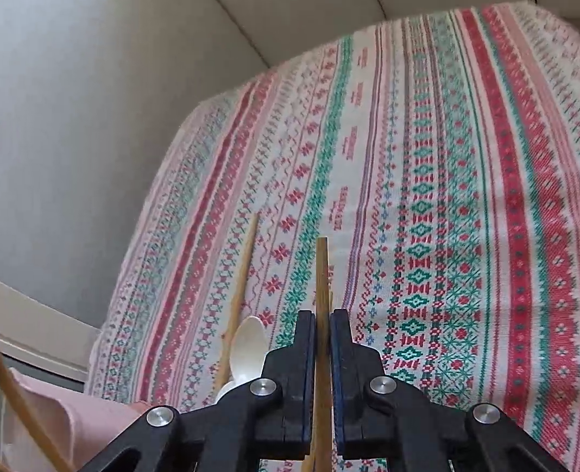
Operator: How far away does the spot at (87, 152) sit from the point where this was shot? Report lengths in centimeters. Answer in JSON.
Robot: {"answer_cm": 50.1}
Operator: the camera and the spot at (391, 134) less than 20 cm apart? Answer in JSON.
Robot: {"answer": false}
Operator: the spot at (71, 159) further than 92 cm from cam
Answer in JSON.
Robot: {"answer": false}
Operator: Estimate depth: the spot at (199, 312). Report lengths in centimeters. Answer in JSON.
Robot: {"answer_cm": 29.3}
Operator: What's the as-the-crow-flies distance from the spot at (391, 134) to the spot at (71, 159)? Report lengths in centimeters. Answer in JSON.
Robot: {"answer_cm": 51.2}
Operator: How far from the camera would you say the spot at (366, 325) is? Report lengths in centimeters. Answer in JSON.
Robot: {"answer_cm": 20.8}
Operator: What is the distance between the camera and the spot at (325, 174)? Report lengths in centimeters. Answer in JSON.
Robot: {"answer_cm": 29.1}
